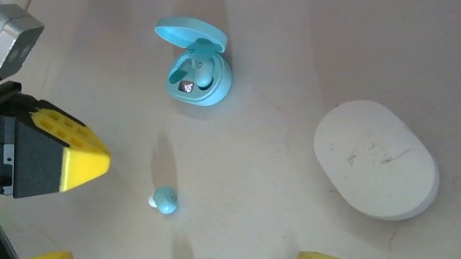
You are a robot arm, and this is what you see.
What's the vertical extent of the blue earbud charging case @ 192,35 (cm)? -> 5.3
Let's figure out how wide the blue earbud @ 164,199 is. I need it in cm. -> 2.0
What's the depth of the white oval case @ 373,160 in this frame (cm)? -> 15.2
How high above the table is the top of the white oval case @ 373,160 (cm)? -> 2.7
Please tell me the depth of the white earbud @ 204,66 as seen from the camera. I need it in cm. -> 24.3
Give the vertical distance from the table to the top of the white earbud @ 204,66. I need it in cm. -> 2.5
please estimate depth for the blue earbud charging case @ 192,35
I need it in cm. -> 25.2
